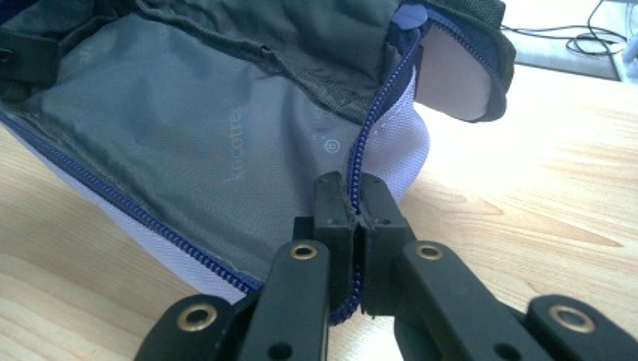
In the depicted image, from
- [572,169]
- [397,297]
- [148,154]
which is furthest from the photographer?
[572,169]

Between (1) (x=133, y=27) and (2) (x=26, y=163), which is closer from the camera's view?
(1) (x=133, y=27)

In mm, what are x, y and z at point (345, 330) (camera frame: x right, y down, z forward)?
(15, 83, 180)

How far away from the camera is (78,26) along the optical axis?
18.0 centimetres

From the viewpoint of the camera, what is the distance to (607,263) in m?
0.20

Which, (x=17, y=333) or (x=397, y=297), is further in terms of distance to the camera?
(x=17, y=333)

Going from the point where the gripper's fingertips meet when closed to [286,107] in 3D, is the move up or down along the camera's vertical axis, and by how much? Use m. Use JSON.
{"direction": "up", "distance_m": 0.037}

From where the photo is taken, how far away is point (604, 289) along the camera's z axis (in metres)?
0.19

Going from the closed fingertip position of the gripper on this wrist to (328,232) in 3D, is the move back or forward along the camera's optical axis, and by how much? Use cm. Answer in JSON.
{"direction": "back", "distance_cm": 3.5}

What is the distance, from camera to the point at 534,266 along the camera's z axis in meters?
0.20

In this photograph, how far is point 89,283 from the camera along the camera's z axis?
0.654ft

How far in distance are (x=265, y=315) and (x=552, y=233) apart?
23.3cm

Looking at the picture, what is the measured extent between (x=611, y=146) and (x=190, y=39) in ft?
1.09

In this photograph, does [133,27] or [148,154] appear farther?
[133,27]

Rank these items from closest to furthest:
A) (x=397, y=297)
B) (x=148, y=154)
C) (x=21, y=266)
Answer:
1. (x=397, y=297)
2. (x=148, y=154)
3. (x=21, y=266)

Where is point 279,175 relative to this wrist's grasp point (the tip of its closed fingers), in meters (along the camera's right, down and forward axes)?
(-0.023, -0.008, 0.006)

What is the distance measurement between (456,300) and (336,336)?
0.14m

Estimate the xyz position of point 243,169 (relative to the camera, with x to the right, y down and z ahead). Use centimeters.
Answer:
(-2.8, -0.4, 12.1)

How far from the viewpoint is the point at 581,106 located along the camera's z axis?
1.011ft

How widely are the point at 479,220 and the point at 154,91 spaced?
0.21 metres

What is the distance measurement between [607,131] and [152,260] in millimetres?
377

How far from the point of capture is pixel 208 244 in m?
0.11

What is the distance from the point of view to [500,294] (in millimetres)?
191

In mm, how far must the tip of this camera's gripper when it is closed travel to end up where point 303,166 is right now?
19

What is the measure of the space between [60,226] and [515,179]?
0.33m

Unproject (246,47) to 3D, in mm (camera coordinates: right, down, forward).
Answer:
(-37, -67, 166)

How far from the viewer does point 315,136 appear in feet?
0.41
